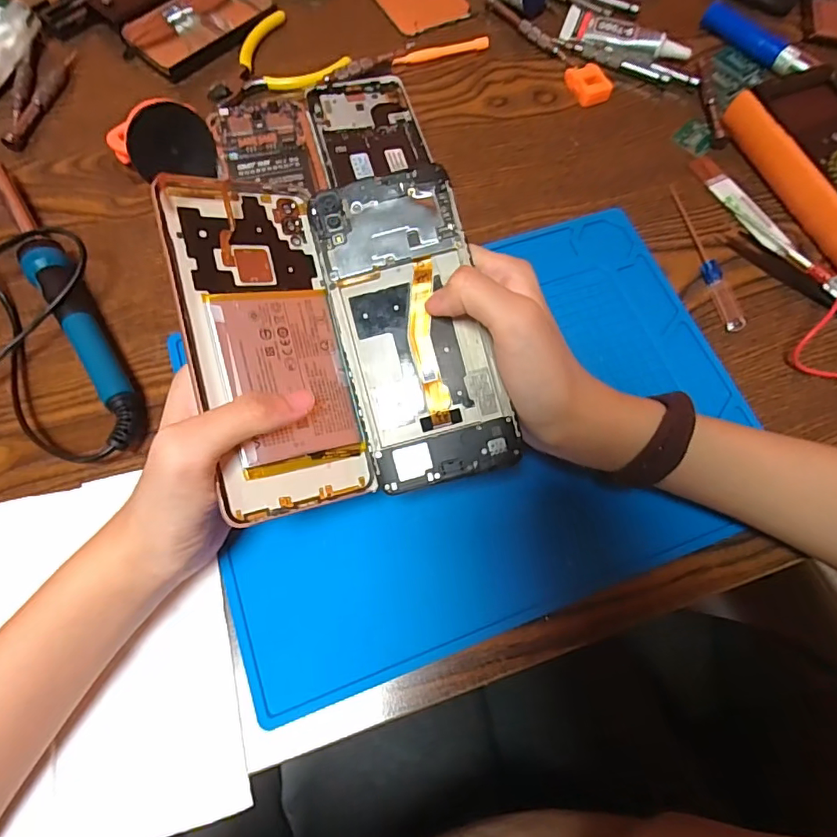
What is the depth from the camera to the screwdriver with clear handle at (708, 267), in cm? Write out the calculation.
Edges: (671, 185), (738, 331)
Real size parallel to the image plane ≈ 11.1 cm
Apparent size = sqrt((738 - 671)^2 + (331 - 185)^2) = 161 px
Focal length ≈ 520 px
Depth = focal length * real size / apparent size = 520 * 11.1 / 161 = 35.9 cm
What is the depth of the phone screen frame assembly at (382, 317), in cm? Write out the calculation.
Edges: (367, 178), (451, 480)
Real size parallel to the image plane ≈ 15.1 cm
Apparent size = sqrt((451 - 367)^2 + (480 - 178)^2) = 313 px
Depth = focal length * real size / apparent size = 520 * 15.1 / 313 = 25.1 cm
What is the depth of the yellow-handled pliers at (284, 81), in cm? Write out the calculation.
Edges: (284, 11), (219, 104)
Real size parallel to the image plane ≈ 8.9 cm
Apparent size = sqrt((284 - 219)^2 + (104 - 11)^2) = 113 px
Depth = focal length * real size / apparent size = 520 * 8.9 / 113 = 41.0 cm
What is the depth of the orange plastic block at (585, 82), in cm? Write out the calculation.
Edges: (573, 66), (600, 104)
Real size parallel to the image plane ≈ 3.6 cm
Apparent size = sqrt((600 - 573)^2 + (104 - 66)^2) = 47 px
Depth = focal length * real size / apparent size = 520 * 3.6 / 47 = 39.8 cm
